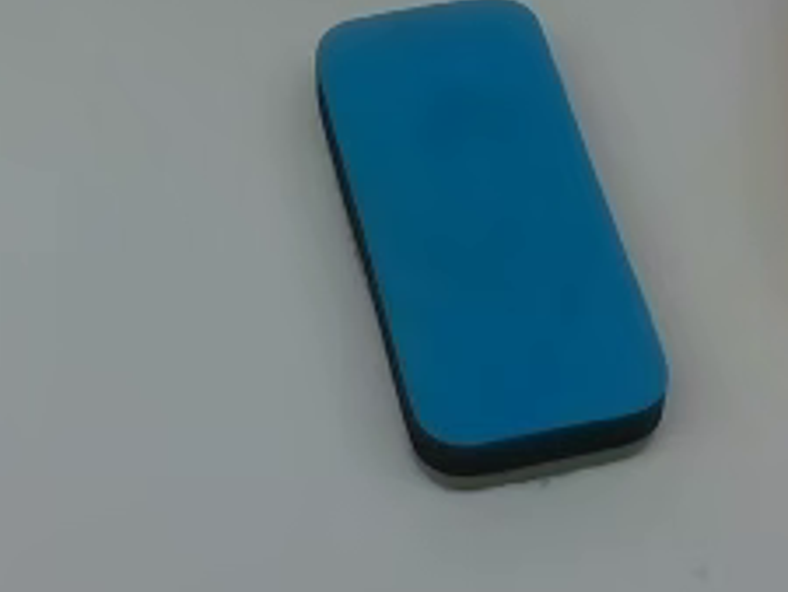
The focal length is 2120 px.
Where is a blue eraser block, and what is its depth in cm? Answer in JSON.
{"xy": [488, 236], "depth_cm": 41.7}
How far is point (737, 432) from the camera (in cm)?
40.7
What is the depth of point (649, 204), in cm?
43.9
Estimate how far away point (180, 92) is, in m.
0.462
